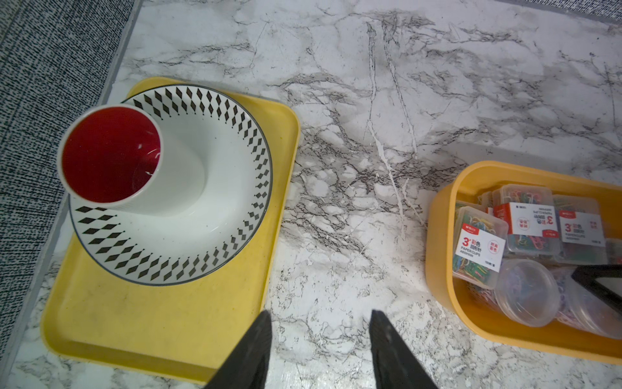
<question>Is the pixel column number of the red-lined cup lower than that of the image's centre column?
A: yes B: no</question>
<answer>A</answer>
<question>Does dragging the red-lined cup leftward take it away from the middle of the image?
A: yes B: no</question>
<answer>A</answer>
